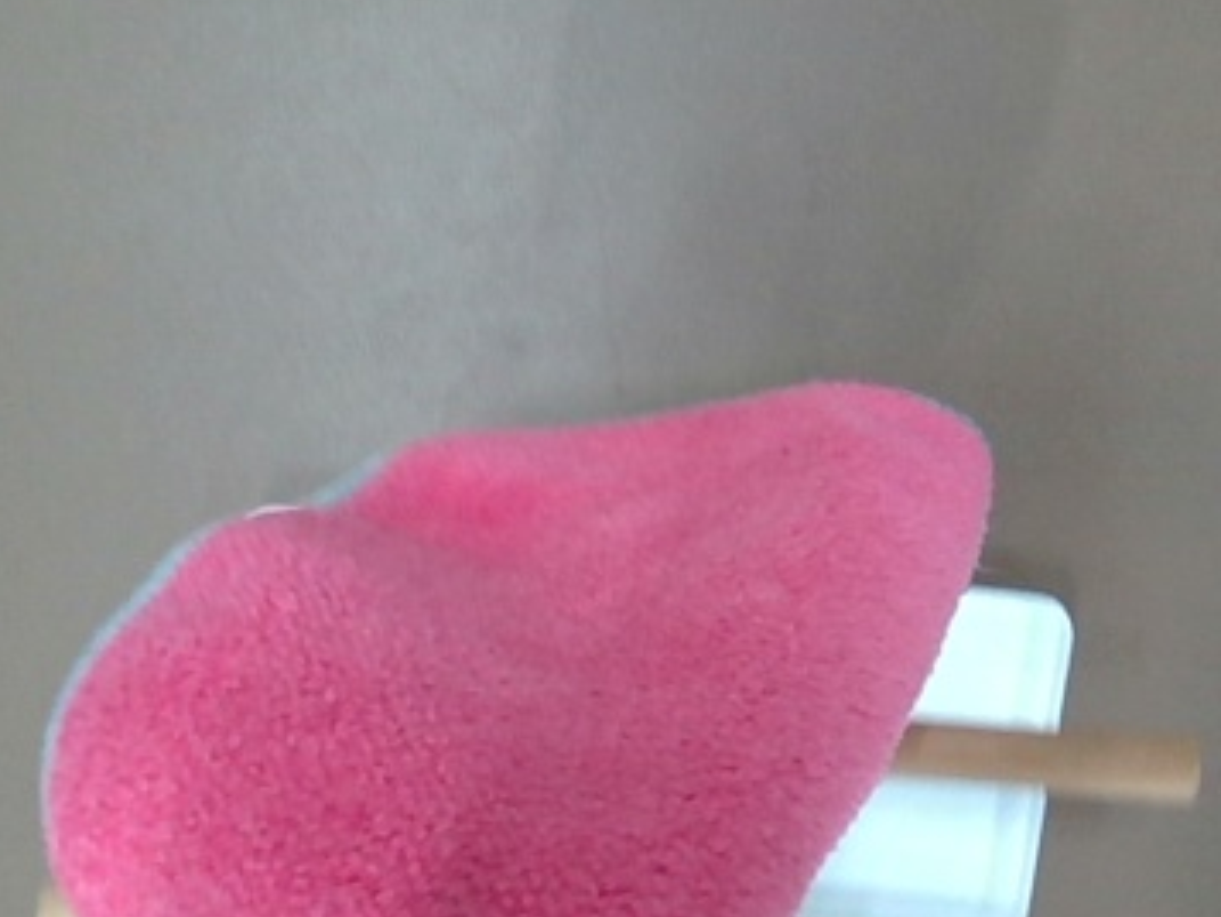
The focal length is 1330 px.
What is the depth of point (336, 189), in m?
0.370
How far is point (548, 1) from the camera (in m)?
0.367
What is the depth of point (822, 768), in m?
0.160
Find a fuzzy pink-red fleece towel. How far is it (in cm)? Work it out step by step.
Position in the image: (456, 778)
Edge pixels: (196, 537), (808, 886)
Apparent size = √((808 − 196)² + (886 − 537)²) = 705 px
Physical size ≈ 8.7 cm
Depth = focal length × physical size / apparent size = 1330 × 8.7 / 705 = 16.4 cm
